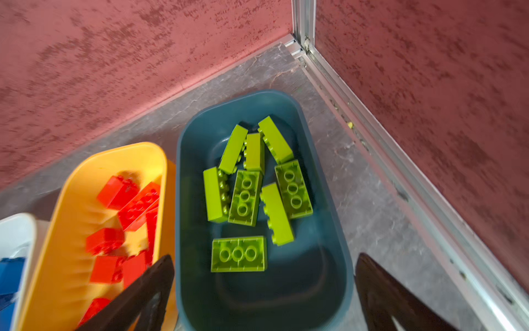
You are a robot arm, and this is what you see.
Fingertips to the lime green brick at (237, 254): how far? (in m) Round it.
0.14
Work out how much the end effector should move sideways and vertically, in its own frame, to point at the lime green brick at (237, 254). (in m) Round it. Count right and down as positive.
[-0.03, 0.11]
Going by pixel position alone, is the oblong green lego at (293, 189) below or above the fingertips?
above
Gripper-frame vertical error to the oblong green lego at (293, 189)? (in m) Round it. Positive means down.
0.05
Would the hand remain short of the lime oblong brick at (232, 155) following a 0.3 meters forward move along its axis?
nope
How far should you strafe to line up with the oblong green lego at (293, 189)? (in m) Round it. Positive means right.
0.04
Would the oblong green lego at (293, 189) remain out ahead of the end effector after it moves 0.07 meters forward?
yep
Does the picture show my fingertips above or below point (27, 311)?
above
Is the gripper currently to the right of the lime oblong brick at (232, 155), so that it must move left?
yep
